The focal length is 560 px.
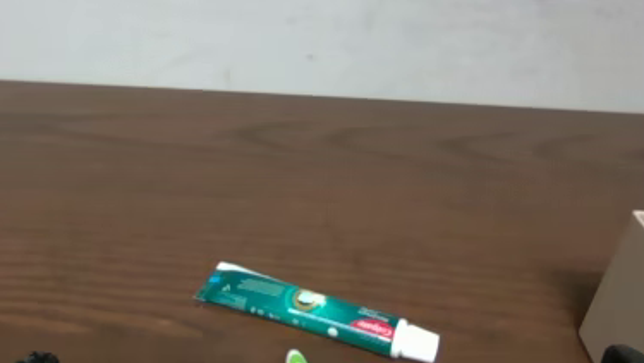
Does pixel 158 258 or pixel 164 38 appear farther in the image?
pixel 164 38

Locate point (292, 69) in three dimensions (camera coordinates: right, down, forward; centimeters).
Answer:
(-3.2, -12.0, 60.2)

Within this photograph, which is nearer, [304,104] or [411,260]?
[411,260]

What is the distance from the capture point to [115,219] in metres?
0.40

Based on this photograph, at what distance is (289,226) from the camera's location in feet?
1.35

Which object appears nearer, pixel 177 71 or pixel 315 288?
pixel 315 288

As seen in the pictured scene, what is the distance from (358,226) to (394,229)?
1.06 inches

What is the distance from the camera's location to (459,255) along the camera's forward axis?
39.8 centimetres

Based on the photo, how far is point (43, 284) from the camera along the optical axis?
0.34 metres

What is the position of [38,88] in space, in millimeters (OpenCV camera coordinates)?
(-297, -97, 578)

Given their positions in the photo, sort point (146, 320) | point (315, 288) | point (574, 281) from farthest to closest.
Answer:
point (574, 281), point (315, 288), point (146, 320)

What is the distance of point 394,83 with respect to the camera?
0.61m

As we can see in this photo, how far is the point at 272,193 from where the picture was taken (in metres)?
0.45

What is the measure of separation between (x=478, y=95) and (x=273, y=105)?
0.23m

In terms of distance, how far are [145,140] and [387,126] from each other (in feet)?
0.77

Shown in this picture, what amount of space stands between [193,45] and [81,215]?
251 mm

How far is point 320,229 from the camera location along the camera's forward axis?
411 mm

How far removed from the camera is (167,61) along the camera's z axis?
0.59 metres

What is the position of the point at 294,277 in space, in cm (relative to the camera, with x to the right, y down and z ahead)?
(-1.8, 6.3, 36.4)

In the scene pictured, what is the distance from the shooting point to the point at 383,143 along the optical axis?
53.3 cm

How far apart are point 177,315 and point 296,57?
1.132 feet

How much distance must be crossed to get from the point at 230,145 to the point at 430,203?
0.19 metres

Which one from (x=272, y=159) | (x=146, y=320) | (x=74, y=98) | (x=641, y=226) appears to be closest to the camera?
(x=641, y=226)
